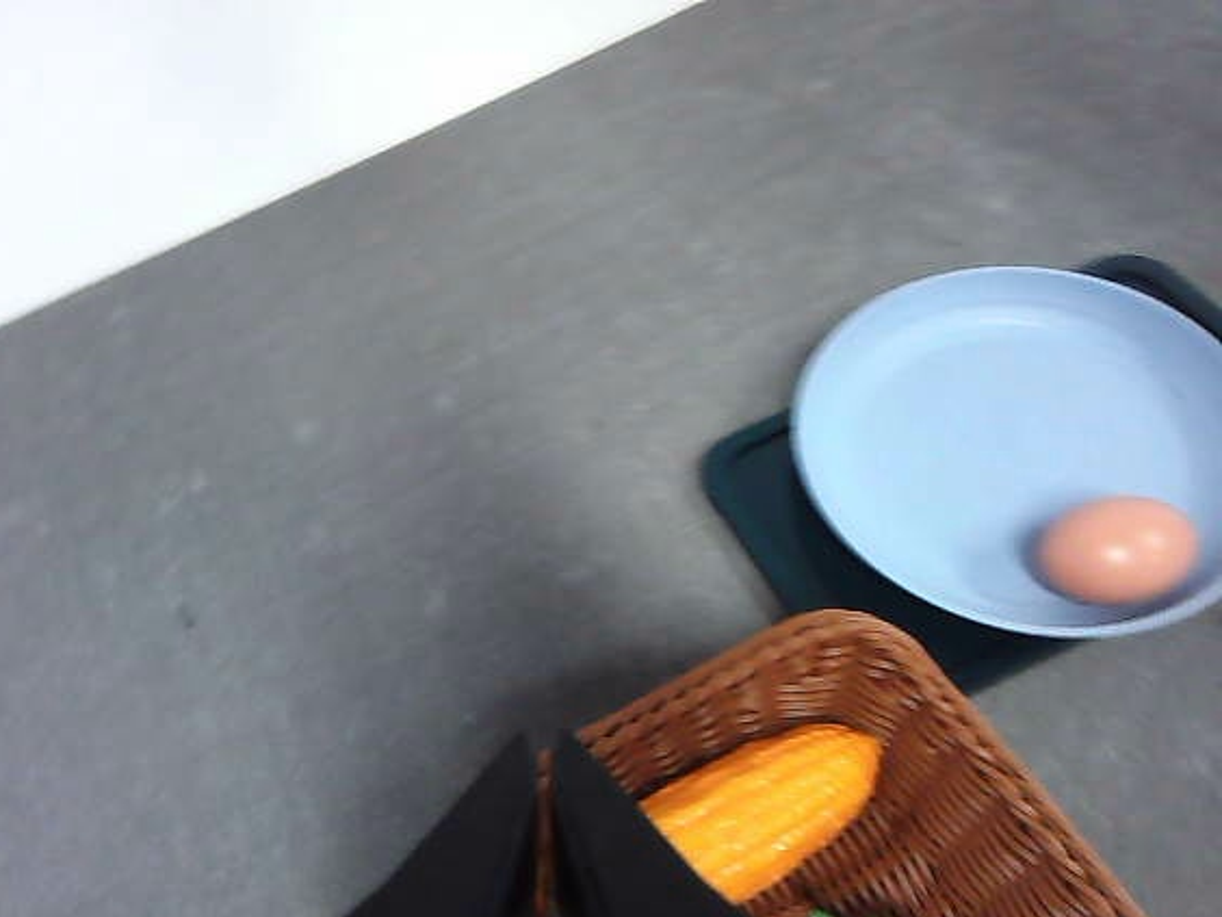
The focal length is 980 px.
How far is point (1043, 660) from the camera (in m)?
0.43
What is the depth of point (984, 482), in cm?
47.6
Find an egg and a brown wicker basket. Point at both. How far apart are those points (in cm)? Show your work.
Egg: pixel (1114, 551), depth: about 40.6 cm
Brown wicker basket: pixel (958, 850), depth: about 36.8 cm
Gap across the image: about 13.5 cm
Depth gap = 40.6 - 36.8 = 3.8 cm
Straight-line distance = sqrt(gap across the image^2 + depth gap^2) = sqrt(13.5^2 + 3.8^2) = 14.0 cm
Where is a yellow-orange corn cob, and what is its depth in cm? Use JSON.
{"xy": [761, 807], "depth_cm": 36.0}
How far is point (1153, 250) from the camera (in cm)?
54.1
